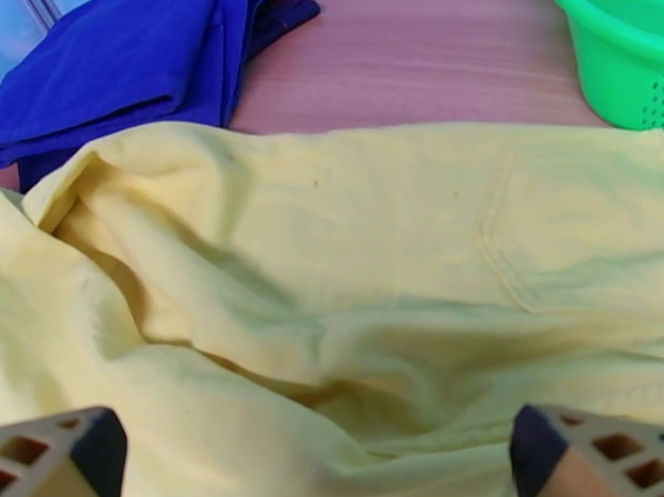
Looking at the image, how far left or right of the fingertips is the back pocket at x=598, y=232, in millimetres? right 145 millimetres
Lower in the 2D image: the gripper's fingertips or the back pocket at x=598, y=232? the gripper's fingertips
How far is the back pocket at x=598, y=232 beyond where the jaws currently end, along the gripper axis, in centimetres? roughly 11.9 centimetres
